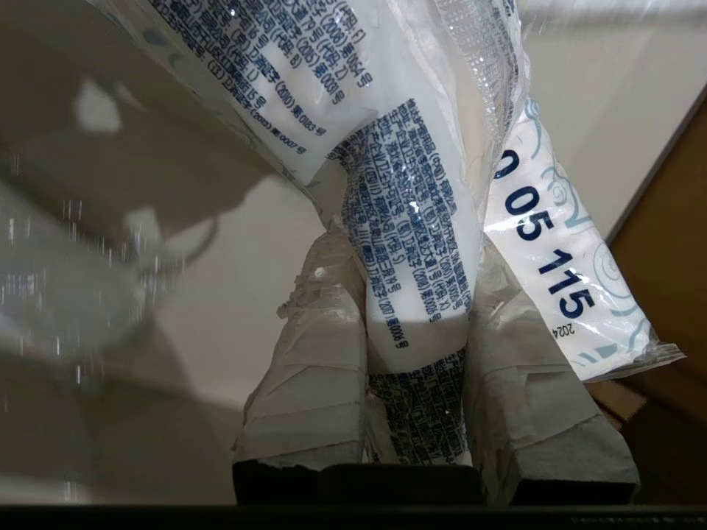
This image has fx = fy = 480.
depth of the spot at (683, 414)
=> 25.6 centimeters.
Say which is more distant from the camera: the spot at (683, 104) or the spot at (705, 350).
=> The spot at (683, 104).
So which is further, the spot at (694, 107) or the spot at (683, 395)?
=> The spot at (694, 107).
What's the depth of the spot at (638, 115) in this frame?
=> 29.6 centimeters.
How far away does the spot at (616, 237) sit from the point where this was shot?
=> 33.3 centimeters.
